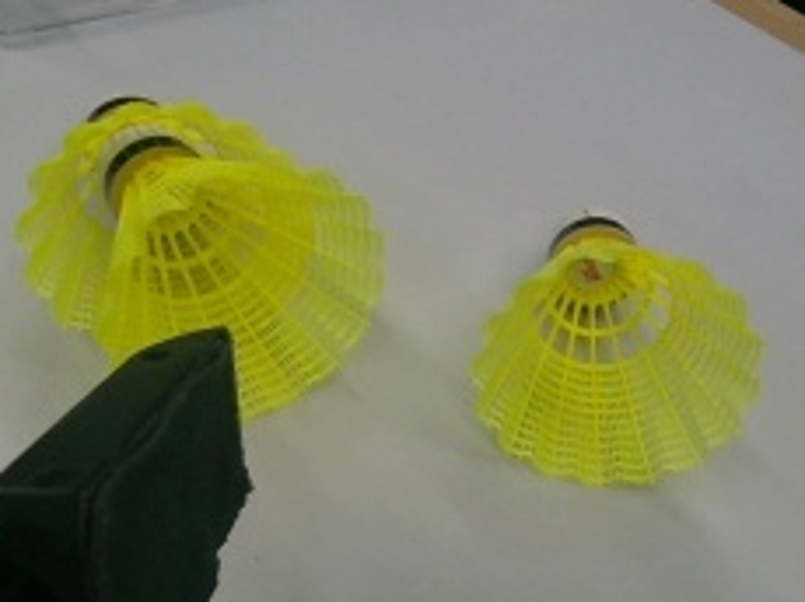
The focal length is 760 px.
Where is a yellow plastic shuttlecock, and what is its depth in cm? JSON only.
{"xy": [187, 236], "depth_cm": 19.7}
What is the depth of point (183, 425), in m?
0.077
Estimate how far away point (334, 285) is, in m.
0.189
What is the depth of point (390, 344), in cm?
20.4
